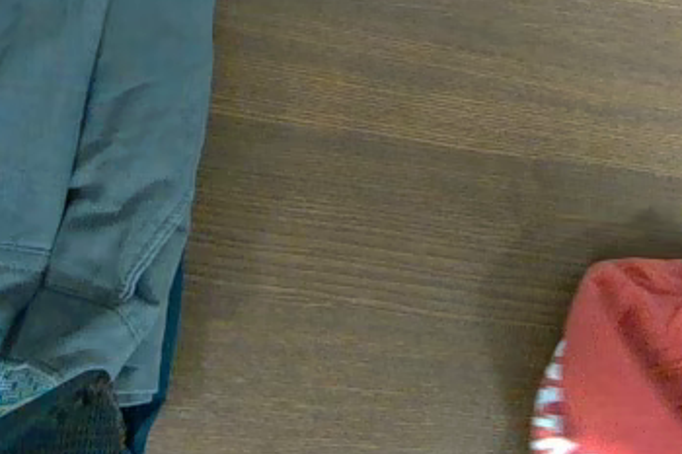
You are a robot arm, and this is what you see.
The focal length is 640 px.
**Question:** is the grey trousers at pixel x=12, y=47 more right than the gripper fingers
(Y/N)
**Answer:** N

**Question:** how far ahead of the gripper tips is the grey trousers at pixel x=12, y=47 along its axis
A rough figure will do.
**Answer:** 9 inches

